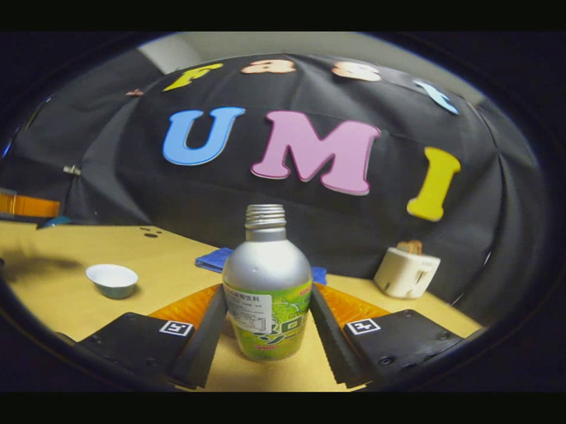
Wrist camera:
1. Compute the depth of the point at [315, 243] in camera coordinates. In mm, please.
587 millimetres.
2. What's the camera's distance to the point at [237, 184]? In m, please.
0.58 metres or so.
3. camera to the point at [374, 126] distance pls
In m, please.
It's roughly 0.52 metres from the lens.
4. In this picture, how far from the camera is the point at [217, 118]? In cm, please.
Roughly 55 centimetres from the viewpoint.
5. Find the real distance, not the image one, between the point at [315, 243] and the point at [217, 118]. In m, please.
Close to 0.58 metres.
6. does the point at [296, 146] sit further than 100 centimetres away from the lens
No.
